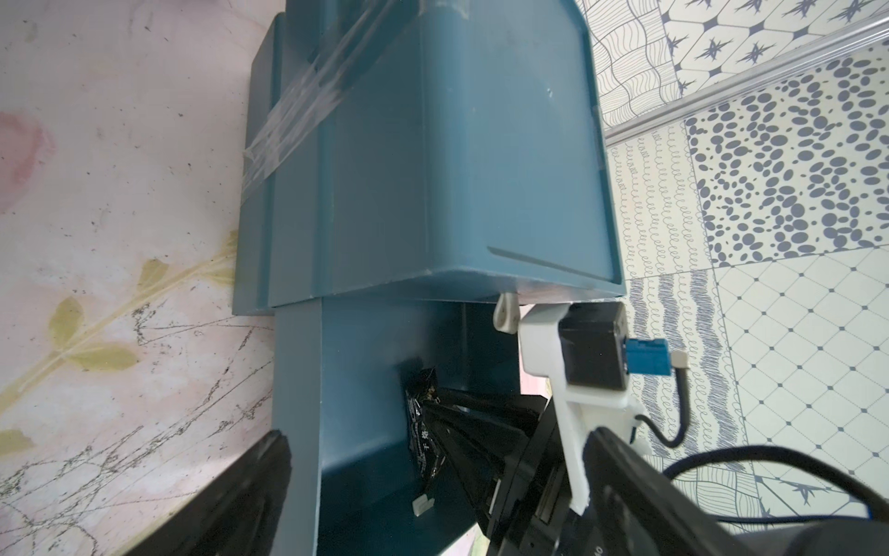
the black packet near (420, 439) forward separation from fingertips along the gripper's pointing direction = 12 cm.
the black packet near (420, 439) lateral side vs the fingertips = Left.
